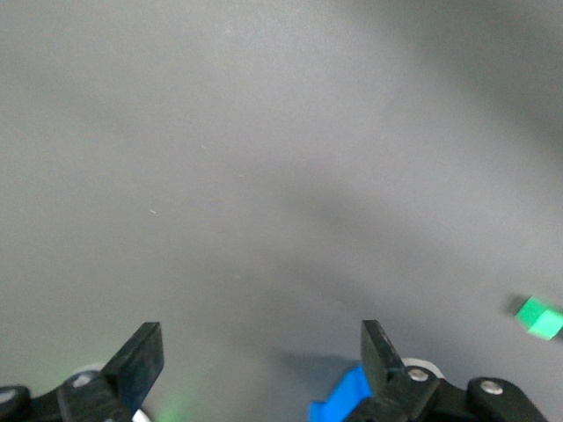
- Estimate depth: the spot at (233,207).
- Estimated at 48.2cm.
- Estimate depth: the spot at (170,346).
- Estimated at 56.9cm.
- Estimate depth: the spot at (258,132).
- Estimated at 44.7cm.
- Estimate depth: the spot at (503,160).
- Estimated at 43.5cm.
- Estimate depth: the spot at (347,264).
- Estimated at 49.8cm.
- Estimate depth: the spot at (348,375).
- Estimated at 55.2cm.
